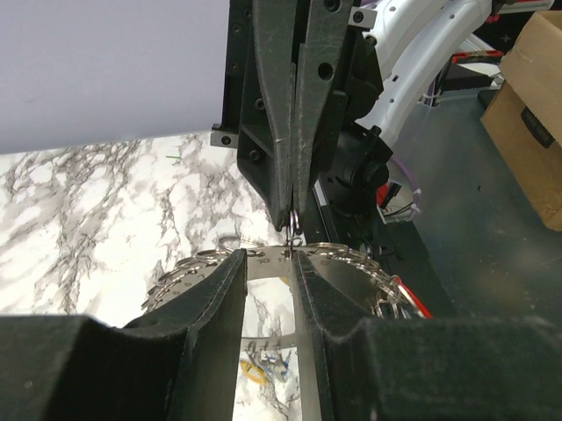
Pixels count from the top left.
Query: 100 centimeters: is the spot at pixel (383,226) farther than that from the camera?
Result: No
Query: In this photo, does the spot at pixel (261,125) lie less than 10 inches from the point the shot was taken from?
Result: Yes
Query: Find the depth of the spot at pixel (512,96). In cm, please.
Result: 56.7 centimeters
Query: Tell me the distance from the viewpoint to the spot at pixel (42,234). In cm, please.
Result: 51.4 centimeters
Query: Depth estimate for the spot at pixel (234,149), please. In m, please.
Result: 0.642 meters
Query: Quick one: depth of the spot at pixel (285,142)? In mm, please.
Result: 157 millimeters
